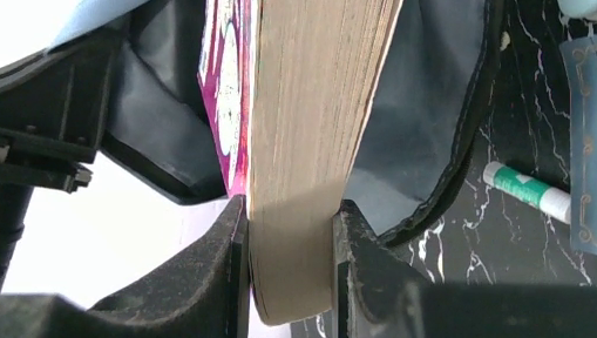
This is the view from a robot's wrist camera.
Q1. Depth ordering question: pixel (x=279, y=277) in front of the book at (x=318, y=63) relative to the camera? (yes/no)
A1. no

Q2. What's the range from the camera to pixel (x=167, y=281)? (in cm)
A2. That's 8.6 cm.

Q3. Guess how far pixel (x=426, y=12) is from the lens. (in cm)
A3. 30.0 cm.

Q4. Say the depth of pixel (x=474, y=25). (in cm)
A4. Roughly 25.6 cm from the viewpoint.

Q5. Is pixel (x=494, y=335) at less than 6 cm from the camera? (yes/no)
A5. yes

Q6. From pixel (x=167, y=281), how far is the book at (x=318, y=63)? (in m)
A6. About 0.052 m.

